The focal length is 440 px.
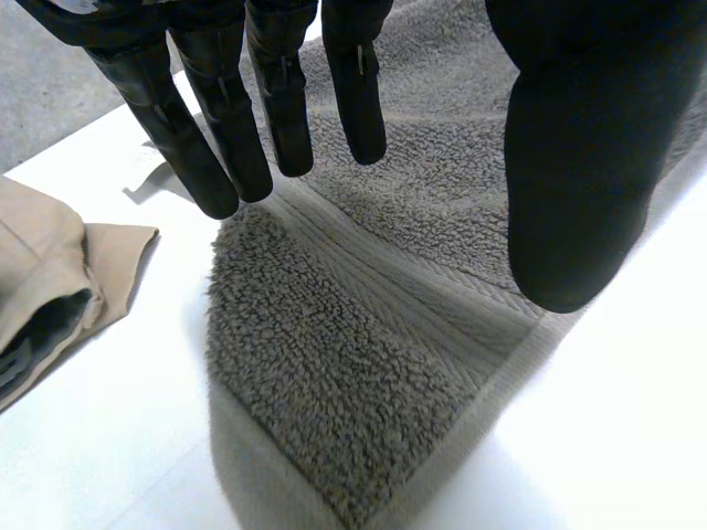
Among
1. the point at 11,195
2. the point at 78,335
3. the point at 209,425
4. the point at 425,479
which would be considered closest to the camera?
the point at 425,479

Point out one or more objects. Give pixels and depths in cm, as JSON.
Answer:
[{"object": "beige garment", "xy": [43, 287], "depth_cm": 19.2}]

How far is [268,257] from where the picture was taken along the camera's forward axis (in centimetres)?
20.6

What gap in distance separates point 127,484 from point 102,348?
0.071 m

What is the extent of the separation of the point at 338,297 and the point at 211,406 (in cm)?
6.3

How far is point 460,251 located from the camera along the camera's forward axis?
0.565ft

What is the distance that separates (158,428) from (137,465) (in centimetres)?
1.3

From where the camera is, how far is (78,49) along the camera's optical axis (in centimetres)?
52.0

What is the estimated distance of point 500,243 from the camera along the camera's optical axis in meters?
0.168

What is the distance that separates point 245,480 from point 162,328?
8.7cm

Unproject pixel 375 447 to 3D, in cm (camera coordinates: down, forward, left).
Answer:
(5.4, 13.0, -0.6)

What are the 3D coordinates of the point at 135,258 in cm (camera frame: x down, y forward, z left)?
(-0.5, 23.0, 11.7)

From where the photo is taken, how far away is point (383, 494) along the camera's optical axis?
12.0 cm

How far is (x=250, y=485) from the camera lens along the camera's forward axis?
13.4 cm

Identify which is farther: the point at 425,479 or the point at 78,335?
the point at 78,335

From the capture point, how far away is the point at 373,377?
0.146m

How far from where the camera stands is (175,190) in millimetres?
287

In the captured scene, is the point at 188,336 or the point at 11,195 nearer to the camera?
the point at 188,336
